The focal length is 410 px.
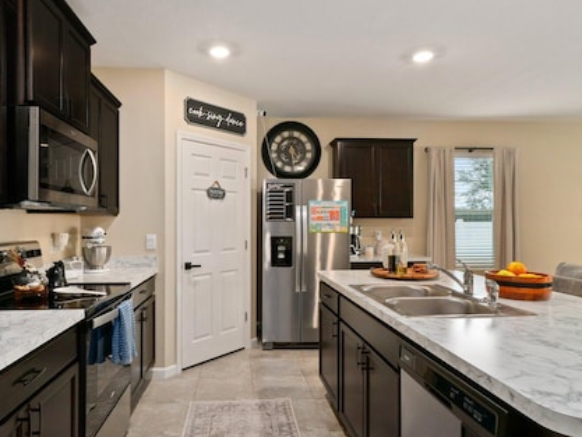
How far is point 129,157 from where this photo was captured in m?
3.41

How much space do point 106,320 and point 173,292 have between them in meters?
1.51

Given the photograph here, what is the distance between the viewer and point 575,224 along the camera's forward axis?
228 inches

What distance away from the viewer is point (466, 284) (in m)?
2.13

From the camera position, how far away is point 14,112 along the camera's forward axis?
1768 millimetres

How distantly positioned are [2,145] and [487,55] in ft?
11.2

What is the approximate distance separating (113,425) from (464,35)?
3.37 meters

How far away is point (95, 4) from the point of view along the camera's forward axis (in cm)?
239

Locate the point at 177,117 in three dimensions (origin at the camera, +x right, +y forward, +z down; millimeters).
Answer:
(-1003, 3519, -882)

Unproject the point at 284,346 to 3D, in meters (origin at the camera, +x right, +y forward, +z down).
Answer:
(-0.09, 4.33, 1.37)

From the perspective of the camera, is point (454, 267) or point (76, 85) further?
point (454, 267)

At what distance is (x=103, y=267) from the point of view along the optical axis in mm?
3147

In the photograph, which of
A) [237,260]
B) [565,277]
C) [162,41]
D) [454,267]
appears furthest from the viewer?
[454,267]

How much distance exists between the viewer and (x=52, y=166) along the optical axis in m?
1.91

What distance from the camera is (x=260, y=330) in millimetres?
4527

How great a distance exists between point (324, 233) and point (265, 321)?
1117mm

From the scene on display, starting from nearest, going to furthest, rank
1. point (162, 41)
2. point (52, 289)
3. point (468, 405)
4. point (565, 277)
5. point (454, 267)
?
point (468, 405) → point (52, 289) → point (162, 41) → point (565, 277) → point (454, 267)

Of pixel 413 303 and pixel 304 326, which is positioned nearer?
pixel 413 303

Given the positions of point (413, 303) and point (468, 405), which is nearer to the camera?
point (468, 405)

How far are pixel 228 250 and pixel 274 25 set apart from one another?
209cm

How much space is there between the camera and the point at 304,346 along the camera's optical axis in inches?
172

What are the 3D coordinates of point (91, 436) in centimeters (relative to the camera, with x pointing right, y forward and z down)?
(-93, 180, 101)

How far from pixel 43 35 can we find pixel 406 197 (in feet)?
13.5
